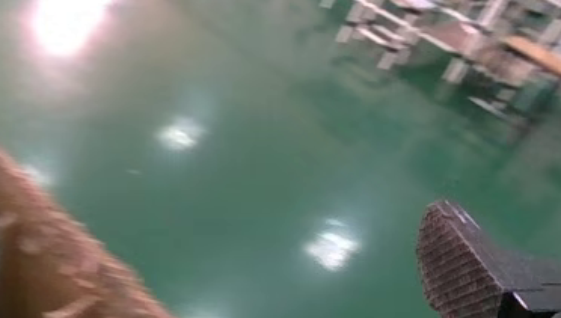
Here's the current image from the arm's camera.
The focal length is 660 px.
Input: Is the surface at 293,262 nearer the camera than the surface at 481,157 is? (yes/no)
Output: yes
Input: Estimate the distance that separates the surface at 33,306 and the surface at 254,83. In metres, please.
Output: ~2.35m
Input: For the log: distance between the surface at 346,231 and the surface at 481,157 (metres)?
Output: ~1.14m
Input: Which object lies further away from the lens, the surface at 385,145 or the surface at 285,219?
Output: the surface at 385,145
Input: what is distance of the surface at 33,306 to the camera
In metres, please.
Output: ~0.47m
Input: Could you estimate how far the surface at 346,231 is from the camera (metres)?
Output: ~2.17m
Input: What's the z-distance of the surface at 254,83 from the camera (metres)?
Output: ~2.78m
